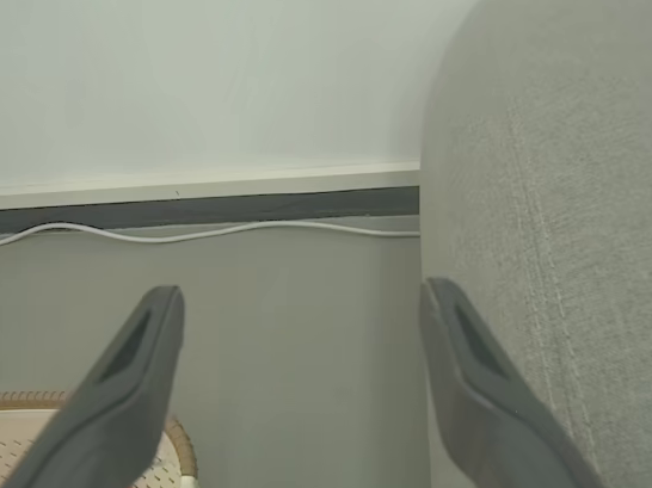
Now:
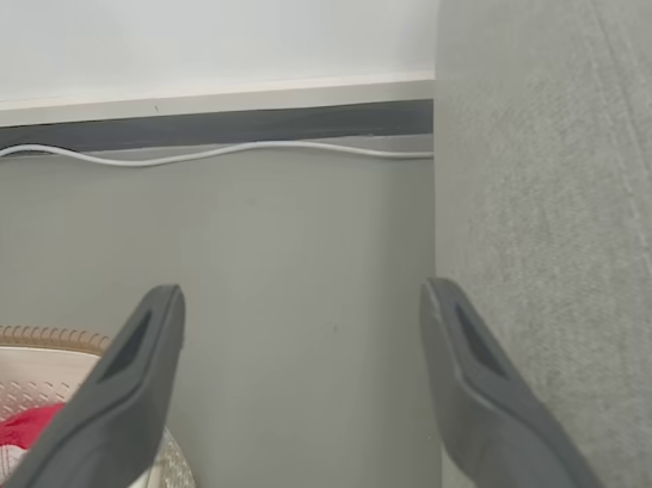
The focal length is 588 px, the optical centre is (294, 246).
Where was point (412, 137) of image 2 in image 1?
[401, 218]
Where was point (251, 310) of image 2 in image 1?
[262, 375]
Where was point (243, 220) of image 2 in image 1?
[253, 292]
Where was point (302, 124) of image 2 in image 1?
[305, 206]
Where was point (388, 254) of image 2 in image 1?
[383, 324]
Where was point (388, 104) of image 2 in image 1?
[380, 190]
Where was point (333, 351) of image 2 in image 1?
[336, 412]
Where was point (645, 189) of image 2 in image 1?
[536, 309]
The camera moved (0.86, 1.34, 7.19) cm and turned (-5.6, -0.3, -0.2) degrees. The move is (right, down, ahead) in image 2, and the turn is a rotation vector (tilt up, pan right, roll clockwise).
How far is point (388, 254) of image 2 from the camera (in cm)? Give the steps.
Match in image 1: (383, 324)
Lens distortion: small
With the camera's turn undone = (383, 324) rotated by (5.6, 0.3, 0.2) degrees = (385, 266)
Disparity in y = 266 - 254 = 12 px
Pixels from centre = 266 - 246 = 20 px
Depth = (focal length * move down - pixels from centre * move ahead) / disparity = (588 * 1.34 - 20 * 7.19) / 12 = (787.92 - 143.8) / 12 = 644.12 / 12 = 53.7 cm
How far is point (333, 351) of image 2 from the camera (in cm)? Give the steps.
Match in image 1: (336, 412)
Lens distortion: small
With the camera's turn undone = (336, 412) rotated by (5.6, 0.3, 0.2) degrees = (338, 352)
Disparity in x = 338 - 333 = 5 px, too small to triangulate
Depth ~ 48.5 cm
